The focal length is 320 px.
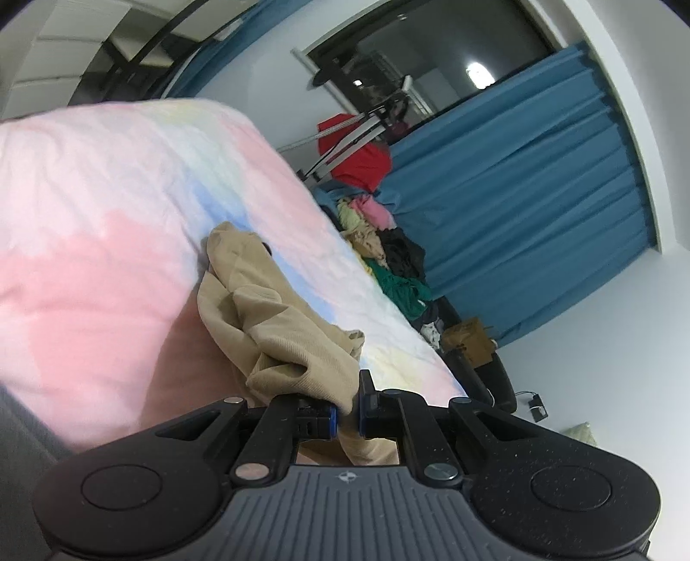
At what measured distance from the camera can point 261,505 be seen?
5.1 centimetres

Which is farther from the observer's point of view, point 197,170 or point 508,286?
point 508,286

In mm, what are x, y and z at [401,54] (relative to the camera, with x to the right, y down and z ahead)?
(328, -1514, 1547)

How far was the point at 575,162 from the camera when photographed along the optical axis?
1538 millimetres

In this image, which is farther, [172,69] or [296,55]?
[296,55]

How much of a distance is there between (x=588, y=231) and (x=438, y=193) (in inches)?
45.51

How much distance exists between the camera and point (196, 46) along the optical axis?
3.557 ft

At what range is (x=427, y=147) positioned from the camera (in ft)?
5.376

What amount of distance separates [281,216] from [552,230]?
1.895m

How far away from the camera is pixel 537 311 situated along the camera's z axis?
212.1cm

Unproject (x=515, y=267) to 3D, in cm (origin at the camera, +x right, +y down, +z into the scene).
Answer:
(112.9, -21.1, 196.1)

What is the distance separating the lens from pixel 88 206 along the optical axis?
9.99 inches

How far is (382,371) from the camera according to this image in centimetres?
69.0

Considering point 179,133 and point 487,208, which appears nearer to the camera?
point 179,133

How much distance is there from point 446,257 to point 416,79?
117.7cm

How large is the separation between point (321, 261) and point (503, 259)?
1619mm

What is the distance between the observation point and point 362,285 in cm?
82.7

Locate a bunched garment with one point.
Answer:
(276, 327)

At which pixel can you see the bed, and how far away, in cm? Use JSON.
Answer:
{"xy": [108, 241], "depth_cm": 26.5}
